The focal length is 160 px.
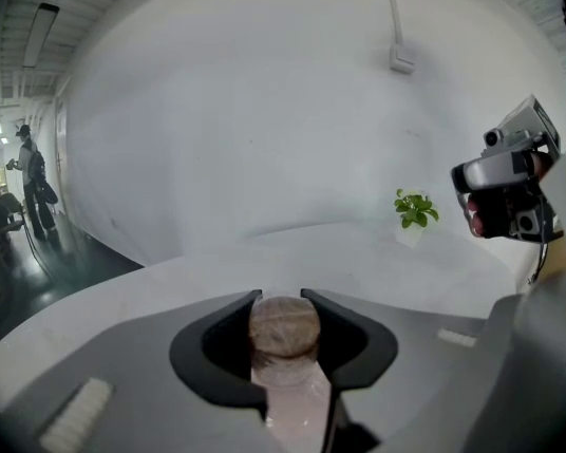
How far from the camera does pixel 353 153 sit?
497 mm

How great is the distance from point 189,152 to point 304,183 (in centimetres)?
53.2

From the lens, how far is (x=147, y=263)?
102.8cm

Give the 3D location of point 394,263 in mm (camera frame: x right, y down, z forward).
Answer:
(238, 83, 299)

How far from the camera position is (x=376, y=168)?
49.8 centimetres

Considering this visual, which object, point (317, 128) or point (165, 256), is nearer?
point (317, 128)

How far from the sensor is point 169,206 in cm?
75.4

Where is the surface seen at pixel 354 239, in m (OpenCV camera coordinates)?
(0.188, 0.035, 0.400)

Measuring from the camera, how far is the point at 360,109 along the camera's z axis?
0.430 m

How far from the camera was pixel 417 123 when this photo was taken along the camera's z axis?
398 millimetres

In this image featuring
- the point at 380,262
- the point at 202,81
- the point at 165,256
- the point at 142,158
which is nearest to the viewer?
the point at 380,262

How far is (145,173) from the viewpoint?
0.712 m

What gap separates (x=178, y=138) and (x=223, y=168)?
0.931 feet

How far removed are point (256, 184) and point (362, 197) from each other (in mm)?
414

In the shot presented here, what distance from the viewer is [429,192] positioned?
481 mm

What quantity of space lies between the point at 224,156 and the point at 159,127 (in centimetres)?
42.8

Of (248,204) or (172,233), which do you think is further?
(172,233)
